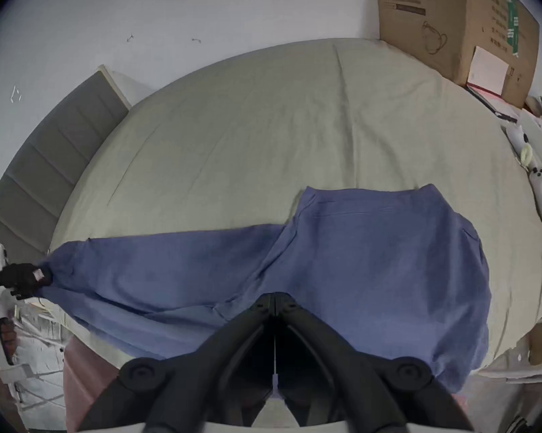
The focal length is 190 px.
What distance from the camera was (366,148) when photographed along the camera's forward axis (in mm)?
223

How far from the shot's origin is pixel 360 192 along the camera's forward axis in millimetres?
192

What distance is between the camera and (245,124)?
31.5 centimetres

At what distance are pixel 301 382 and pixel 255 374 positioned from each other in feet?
0.07

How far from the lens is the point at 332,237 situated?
0.578 ft

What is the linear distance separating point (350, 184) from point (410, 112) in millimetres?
215

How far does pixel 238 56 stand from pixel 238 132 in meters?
0.72

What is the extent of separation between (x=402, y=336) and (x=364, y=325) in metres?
0.04

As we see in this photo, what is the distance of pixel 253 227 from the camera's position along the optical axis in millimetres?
202

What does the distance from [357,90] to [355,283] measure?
1.184ft

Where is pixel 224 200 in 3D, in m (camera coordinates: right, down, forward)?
(-0.058, -0.019, 0.236)

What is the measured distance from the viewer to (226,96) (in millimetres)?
415

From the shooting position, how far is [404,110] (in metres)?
0.25

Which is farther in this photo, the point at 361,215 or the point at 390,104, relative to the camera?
the point at 390,104

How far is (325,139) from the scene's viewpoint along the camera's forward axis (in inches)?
9.78

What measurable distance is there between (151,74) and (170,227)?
110.1 centimetres

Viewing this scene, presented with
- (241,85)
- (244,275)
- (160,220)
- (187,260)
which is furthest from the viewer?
(241,85)

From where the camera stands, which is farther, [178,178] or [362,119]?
[178,178]

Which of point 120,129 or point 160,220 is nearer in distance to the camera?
point 160,220

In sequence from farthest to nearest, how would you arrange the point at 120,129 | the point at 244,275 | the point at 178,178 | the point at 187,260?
the point at 120,129 > the point at 178,178 > the point at 187,260 > the point at 244,275

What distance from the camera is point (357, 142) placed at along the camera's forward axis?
23.1 cm

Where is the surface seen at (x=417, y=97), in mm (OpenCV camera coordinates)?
(296, -243, 264)

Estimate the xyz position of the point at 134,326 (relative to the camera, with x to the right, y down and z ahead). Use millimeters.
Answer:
(-161, 129, 164)
